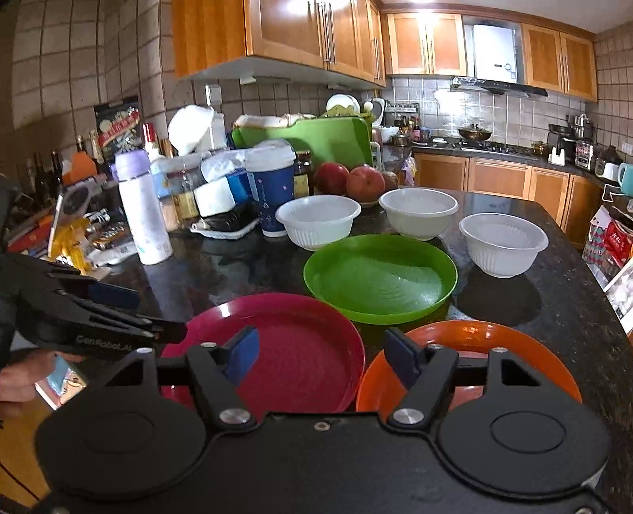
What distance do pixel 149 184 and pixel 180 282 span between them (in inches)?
6.44

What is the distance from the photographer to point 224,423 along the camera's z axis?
52 mm

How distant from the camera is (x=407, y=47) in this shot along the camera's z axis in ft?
6.96

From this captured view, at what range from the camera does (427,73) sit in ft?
7.21

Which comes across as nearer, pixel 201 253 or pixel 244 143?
pixel 201 253

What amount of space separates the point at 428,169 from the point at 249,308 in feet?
8.20

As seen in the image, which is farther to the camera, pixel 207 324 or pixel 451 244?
pixel 451 244

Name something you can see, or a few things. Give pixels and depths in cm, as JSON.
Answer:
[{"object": "green cutting board", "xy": [316, 138], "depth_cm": 74.4}, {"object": "red plate", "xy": [276, 348], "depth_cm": 25.7}]

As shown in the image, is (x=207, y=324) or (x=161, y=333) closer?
(x=161, y=333)

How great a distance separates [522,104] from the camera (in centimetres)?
216.2

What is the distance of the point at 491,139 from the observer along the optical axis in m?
2.48

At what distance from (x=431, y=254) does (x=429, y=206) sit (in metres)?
0.14

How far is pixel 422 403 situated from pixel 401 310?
26.3 cm

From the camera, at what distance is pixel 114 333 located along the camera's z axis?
0.12m

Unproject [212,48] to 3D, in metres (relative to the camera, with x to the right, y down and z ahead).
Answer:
(-0.358, -0.684, 0.725)

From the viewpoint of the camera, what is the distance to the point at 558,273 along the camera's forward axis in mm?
342

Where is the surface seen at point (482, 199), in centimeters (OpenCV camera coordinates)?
(39.0, -15.0, 64.0)

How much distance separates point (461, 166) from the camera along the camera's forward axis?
2.28 meters
